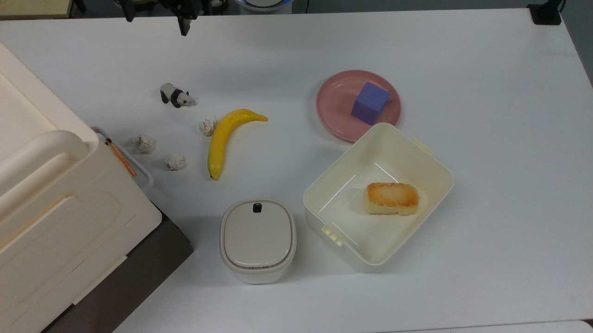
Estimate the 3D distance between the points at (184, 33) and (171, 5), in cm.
5.9
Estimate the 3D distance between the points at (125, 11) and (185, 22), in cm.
9.8
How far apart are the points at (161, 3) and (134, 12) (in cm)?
9.4
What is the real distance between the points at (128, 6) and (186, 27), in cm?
9.5
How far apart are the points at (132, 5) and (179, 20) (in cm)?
9.0
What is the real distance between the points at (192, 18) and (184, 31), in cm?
4.8
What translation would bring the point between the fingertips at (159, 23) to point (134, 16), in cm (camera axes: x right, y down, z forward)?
-4.1, -1.1, 0.1
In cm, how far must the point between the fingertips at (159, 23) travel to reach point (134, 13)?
4.2
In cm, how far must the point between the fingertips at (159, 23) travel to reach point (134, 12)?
4.3
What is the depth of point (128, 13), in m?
0.649
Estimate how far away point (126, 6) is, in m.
0.637
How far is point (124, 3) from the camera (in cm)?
63.3
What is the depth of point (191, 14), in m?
0.608
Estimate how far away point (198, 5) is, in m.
0.615
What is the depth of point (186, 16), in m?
0.623
